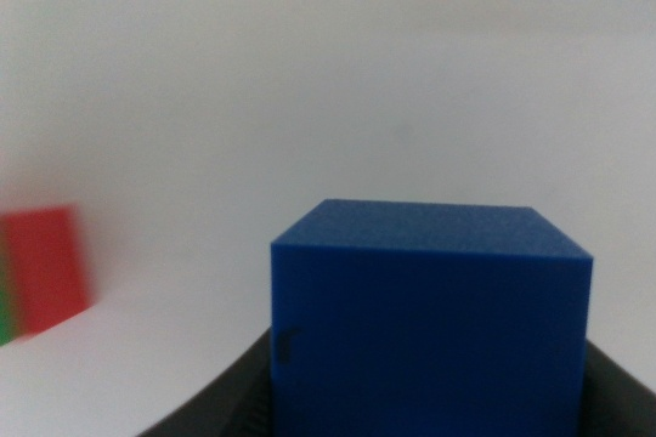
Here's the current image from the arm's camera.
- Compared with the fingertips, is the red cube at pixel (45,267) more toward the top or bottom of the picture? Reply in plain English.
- The red cube at pixel (45,267) is nearer the top of the picture than the fingertips.
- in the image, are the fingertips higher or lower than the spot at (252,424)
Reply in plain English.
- In the image, the fingertips appear higher than the spot at (252,424).
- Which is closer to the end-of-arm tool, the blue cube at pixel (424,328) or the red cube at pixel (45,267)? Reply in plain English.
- Out of the blue cube at pixel (424,328) and the red cube at pixel (45,267), the TCP is closer to the blue cube.
